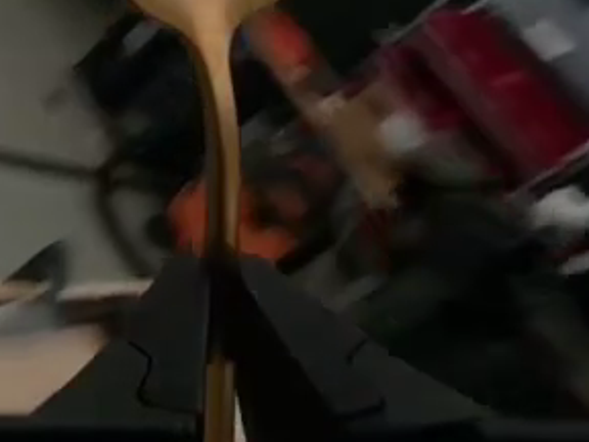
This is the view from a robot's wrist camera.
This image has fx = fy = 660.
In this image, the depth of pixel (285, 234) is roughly 8 ft.
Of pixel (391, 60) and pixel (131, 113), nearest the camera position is pixel (131, 113).
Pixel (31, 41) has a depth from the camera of 9 ft.
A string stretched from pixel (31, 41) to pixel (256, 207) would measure 4 ft.
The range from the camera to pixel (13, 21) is 9 ft.
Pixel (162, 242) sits 9 ft from the camera.
